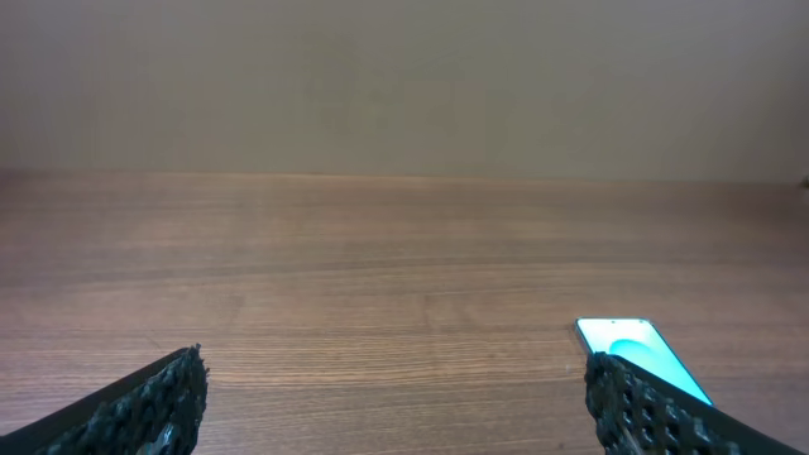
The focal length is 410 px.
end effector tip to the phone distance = 31.9 cm
